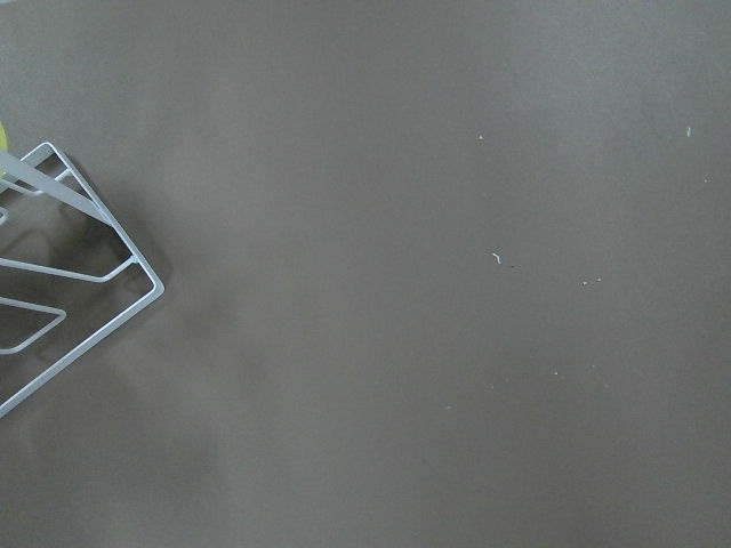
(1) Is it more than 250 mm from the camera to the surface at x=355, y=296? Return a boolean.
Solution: true
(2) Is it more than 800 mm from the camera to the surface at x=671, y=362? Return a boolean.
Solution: false
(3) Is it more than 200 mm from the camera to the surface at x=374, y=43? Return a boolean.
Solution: true
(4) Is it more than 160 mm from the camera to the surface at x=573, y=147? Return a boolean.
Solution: true
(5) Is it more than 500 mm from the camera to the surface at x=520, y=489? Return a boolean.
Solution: false
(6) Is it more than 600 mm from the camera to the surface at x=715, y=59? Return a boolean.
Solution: false
